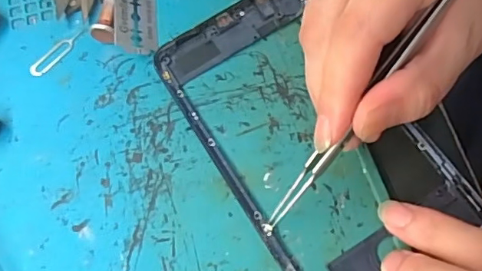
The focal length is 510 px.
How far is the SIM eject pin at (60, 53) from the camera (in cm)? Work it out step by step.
Edge pixels: (32, 75), (84, 29)
Physical span ≈ 3.5 cm
Apparent span = sqrt((84 - 32)^2 + (75 - 29)^2) = 69 px
Depth = focal length * physical span / apparent span = 510 * 3.5 / 69 = 25.9 cm
